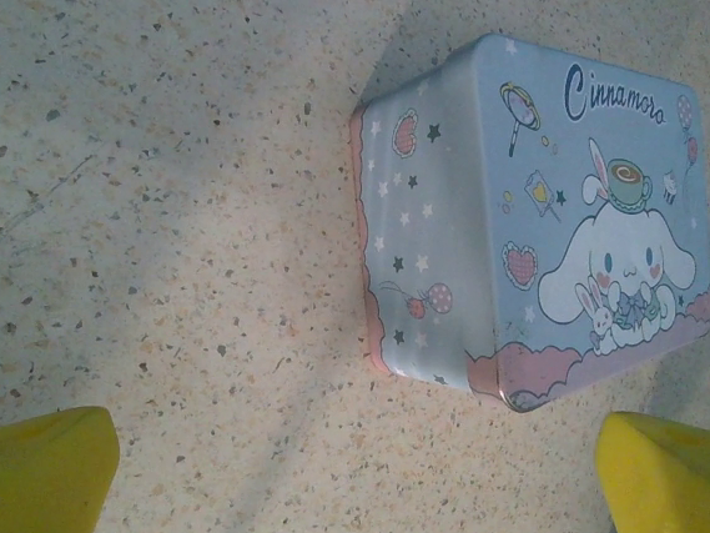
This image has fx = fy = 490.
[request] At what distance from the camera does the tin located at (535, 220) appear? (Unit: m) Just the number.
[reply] 0.171
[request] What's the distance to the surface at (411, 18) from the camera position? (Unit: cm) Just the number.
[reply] 24.1
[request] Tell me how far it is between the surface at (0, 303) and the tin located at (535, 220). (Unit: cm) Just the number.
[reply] 17.4
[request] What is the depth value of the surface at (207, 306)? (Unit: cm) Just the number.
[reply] 17.9
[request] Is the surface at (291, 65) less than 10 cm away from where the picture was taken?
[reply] Nope.
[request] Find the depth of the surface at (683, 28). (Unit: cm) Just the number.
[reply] 42.7
